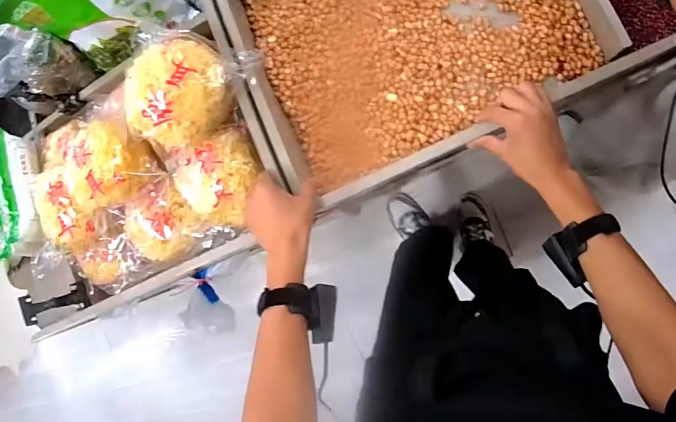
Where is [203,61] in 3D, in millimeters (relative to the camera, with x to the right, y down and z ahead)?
(-178, -193, 544)

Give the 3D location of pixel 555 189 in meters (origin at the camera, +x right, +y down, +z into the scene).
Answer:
(0.242, -0.022, 0.458)

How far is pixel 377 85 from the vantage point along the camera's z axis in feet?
2.10

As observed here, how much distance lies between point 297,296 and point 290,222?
97 mm

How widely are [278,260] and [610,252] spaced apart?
365 millimetres

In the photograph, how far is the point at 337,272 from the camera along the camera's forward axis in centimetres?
151.8

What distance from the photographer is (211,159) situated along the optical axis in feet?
2.00

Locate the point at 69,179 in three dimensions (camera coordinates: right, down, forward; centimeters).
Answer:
(-43.2, -4.4, 62.5)

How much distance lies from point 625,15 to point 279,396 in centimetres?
69.1

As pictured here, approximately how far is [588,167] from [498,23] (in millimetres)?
888

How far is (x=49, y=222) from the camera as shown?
2.083 ft

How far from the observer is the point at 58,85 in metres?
0.69

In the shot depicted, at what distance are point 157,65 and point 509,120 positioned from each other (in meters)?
0.45

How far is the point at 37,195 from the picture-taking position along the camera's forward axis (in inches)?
24.44

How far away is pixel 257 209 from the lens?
1.801ft

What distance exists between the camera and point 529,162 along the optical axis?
46.9cm

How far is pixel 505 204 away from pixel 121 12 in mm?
1325

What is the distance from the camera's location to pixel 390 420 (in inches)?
15.56
